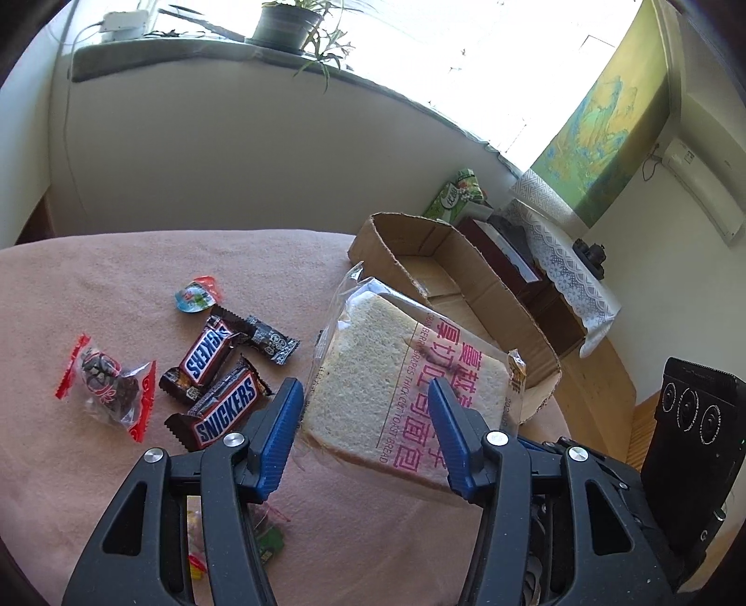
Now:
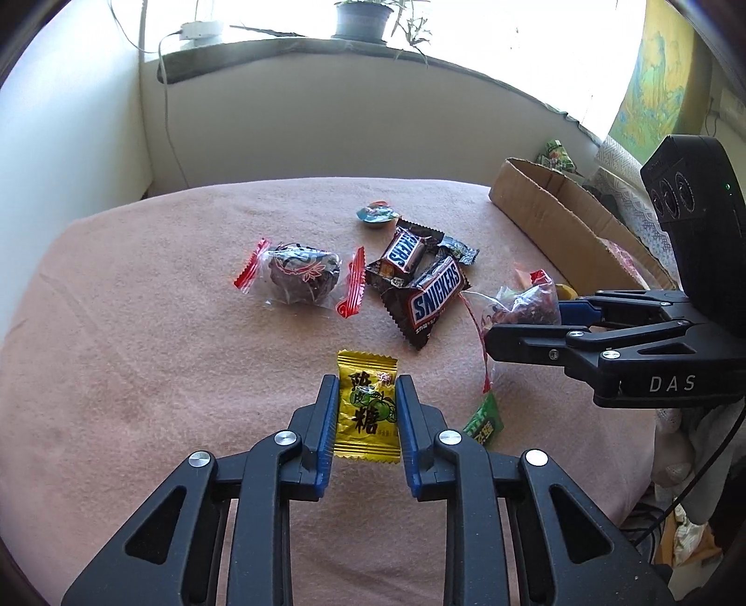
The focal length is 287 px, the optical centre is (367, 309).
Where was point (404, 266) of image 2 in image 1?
[199, 378]
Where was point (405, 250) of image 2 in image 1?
[204, 356]
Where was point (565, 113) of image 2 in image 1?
[486, 143]
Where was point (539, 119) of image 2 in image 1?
[454, 147]
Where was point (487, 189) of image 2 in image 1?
[351, 241]
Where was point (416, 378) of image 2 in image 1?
hidden
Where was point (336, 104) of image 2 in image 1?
[230, 117]
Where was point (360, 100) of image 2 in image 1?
[256, 115]
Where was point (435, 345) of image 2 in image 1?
hidden
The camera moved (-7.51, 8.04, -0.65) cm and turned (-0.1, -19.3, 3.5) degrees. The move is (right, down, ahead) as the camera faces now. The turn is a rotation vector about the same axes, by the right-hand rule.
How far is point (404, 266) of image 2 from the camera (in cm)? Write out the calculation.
Match in image 1: (199, 378)
Lens distortion: too large to triangulate
Estimated depth: about 19.8 cm
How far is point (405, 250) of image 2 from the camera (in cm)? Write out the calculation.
Match in image 1: (204, 356)
Lens distortion: too large to triangulate
Estimated depth: about 20.7 cm
